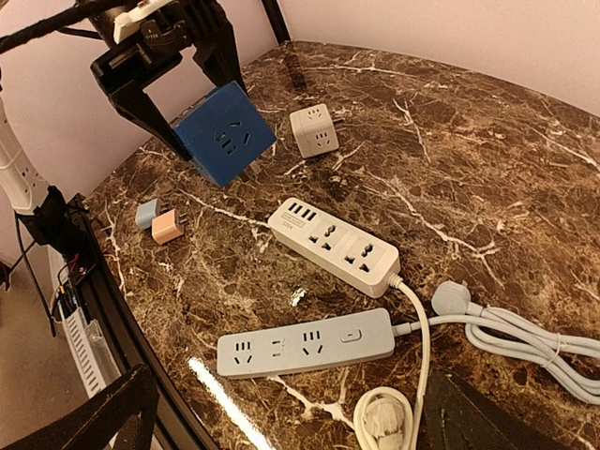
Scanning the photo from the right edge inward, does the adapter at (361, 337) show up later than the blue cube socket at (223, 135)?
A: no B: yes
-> A
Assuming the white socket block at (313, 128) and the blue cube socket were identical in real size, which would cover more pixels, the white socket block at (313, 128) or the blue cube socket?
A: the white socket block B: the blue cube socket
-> B
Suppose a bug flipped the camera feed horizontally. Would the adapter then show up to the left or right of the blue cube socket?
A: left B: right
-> A
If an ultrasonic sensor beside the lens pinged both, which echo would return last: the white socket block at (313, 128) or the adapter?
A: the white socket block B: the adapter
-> A
